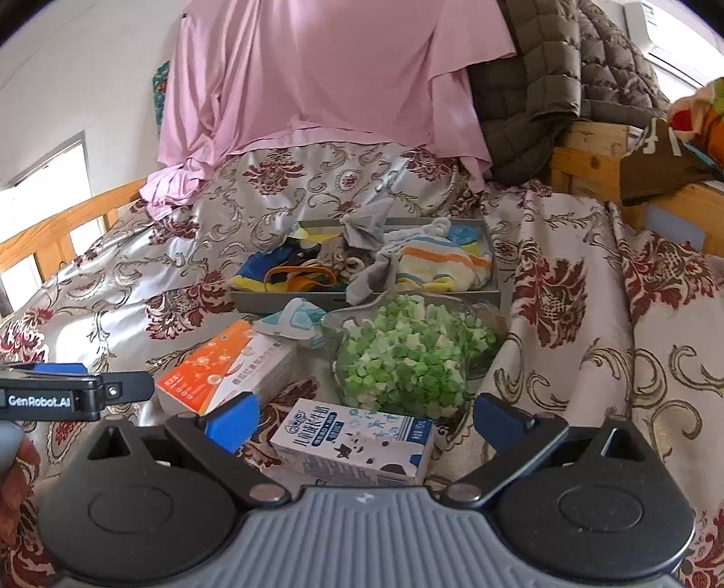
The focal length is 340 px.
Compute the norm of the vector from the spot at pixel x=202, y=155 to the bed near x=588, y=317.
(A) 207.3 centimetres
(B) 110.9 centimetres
(B)
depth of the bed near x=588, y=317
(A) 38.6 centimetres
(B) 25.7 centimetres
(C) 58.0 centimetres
(B)
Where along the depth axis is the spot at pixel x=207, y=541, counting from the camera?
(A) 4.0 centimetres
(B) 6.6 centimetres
(A)
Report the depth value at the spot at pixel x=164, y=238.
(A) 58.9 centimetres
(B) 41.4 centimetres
(A)
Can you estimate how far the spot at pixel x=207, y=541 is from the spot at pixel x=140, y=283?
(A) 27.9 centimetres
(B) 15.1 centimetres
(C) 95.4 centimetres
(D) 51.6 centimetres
(D)
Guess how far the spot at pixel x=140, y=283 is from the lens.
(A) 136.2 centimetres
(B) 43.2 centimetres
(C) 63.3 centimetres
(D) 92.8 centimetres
(B)
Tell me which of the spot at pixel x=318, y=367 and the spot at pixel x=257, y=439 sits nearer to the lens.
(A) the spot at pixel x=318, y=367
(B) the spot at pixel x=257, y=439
(B)
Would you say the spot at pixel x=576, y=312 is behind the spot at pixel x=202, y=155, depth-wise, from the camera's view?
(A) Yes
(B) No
(B)
